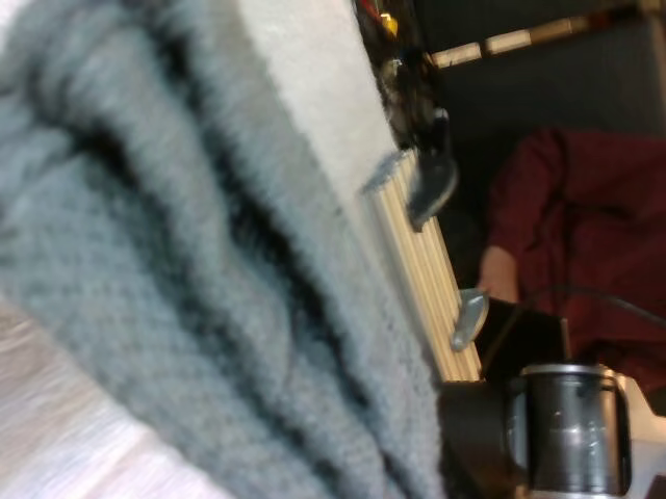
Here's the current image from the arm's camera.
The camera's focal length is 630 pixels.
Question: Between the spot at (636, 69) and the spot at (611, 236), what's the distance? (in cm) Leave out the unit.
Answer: 28

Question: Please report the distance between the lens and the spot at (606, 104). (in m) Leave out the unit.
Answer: 1.05

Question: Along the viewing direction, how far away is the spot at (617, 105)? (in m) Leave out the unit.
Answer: 1.05

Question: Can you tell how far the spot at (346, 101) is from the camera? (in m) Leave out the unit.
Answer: 0.45

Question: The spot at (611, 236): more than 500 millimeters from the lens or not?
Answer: yes

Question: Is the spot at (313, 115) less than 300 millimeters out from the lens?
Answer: no

